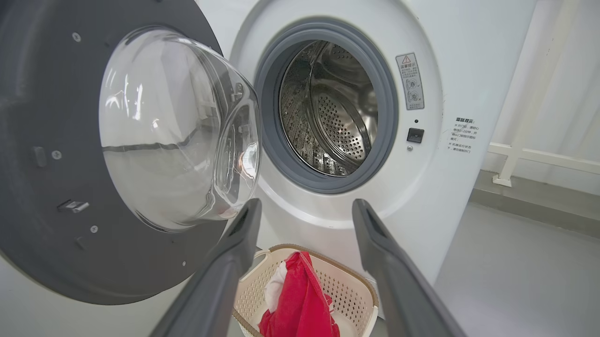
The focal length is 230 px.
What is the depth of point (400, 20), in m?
0.313
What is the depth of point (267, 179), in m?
0.614
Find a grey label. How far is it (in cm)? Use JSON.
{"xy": [410, 81], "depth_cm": 33.8}
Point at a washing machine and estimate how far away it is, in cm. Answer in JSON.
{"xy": [468, 61], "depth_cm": 27.7}
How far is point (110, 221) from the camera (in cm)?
23.3
